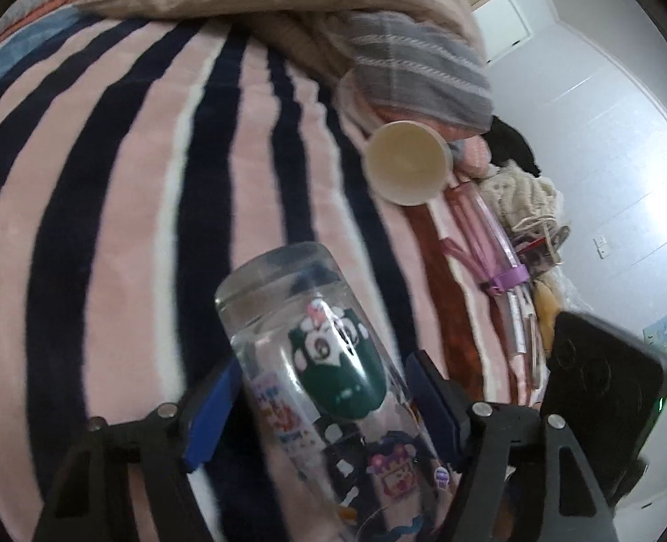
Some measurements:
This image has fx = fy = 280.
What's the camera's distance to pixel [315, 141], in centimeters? Looks like 23.7 centimeters.
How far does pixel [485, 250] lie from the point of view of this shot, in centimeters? 40.2 centimeters.
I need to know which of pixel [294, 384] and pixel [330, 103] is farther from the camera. pixel [330, 103]
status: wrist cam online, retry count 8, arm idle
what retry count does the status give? 8
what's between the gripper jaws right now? A clear container with cartoon stickers or prints
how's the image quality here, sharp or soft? A bit soft and grainy
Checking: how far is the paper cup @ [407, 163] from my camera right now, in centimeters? I'd estimate 24.0 centimeters.
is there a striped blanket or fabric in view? Yes, there is
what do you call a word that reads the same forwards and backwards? It's called a palindrome.
